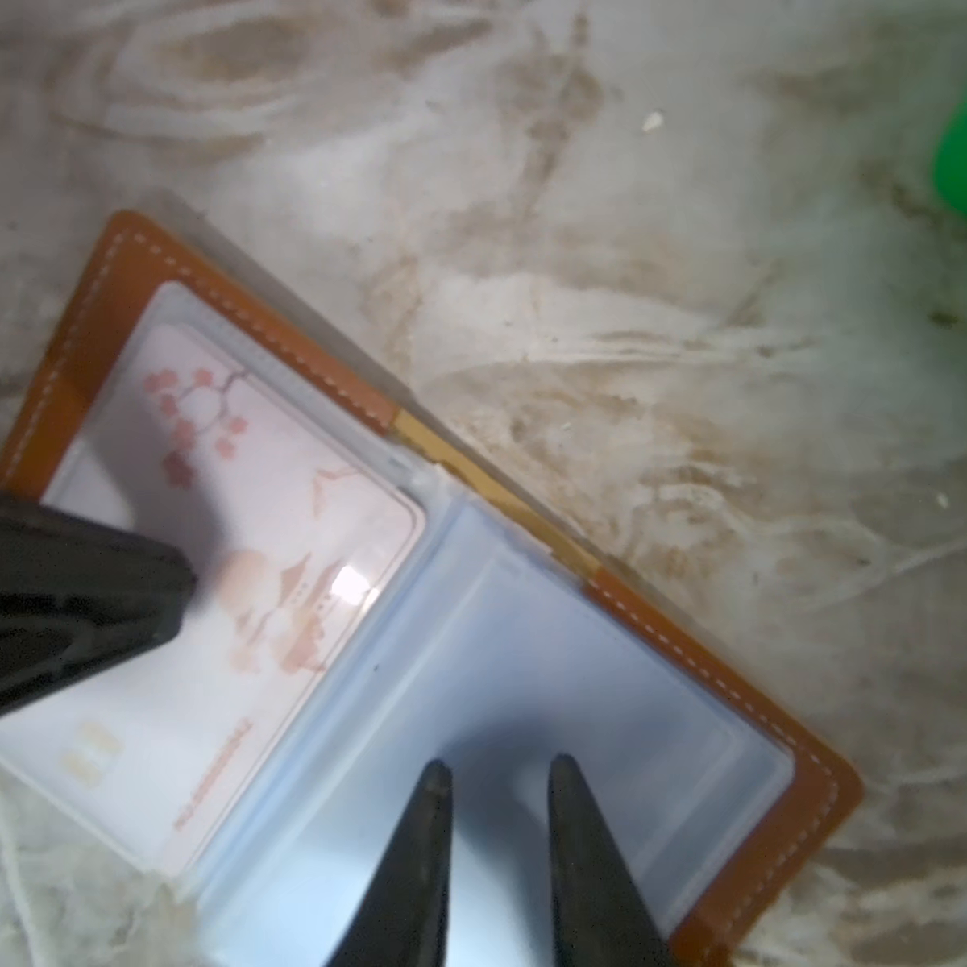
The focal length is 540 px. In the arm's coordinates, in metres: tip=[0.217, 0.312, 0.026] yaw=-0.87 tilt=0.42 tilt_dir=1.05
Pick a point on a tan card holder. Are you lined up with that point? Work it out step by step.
Tan card holder: at (535, 653)
Going straight down, the gripper lands at: (499, 767)
Error right in the picture: about 0.006 m
Error up in the picture: about 0.020 m
Picture right, in the arm's axes = (cos(yaw), sin(yaw)) = (cos(-0.87), sin(-0.87)) = (0.645, -0.764)
Picture up, in the arm's axes = (-sin(yaw), cos(yaw)) = (0.764, 0.645)
Move = error right * picture right + error up * picture up = 0.006 * (0.645, -0.764) + 0.020 * (0.764, 0.645) = (0.019, 0.008) m
Goal = tip + move = (0.217, 0.312) + (0.019, 0.008) = (0.236, 0.320) m
Distance to move = sqrt(0.019^2 + 0.008^2) = 0.021 m
Lined up (within 0.02 m)? 0.021 >= 0.02, so no
